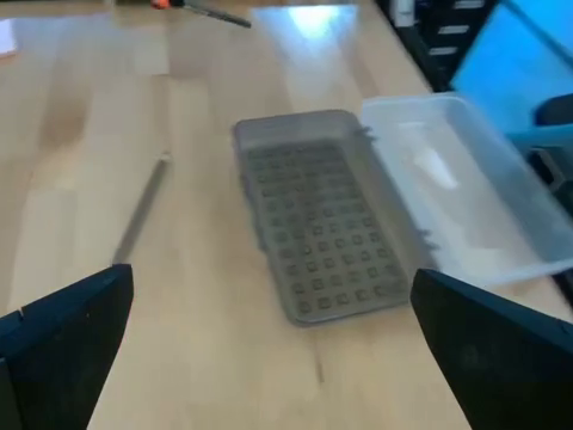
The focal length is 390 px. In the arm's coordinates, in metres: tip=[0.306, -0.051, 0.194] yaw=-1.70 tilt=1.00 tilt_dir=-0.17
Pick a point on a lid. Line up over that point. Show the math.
Lid: at (505, 237)
Going straight down, the gripper lands at: (238, 420)
Error right in the picture ≈ 0.259 m
Error up in the picture ≈ 0.160 m
Picture right, in the arm's axes = (cos(yaw), sin(yaw)) = (cos(-1.70), sin(-1.70)) = (-0.129, -0.992)
Picture up, in the arm's axes = (-sin(yaw), cos(yaw)) = (0.992, -0.129)
Move = error right · picture right + error up · picture up = 0.259 · (-0.129, -0.992) + 0.160 · (0.992, -0.129) = (0.125, -0.278) m
Goal = tip + move = (0.306, -0.051) + (0.125, -0.278) = (0.431, -0.329) m
Length of the move = √(0.125² + (-0.278)²) = 0.305 m
Lined up to begin with (within 0.02 m)? 0.305 ≥ 0.02, so no
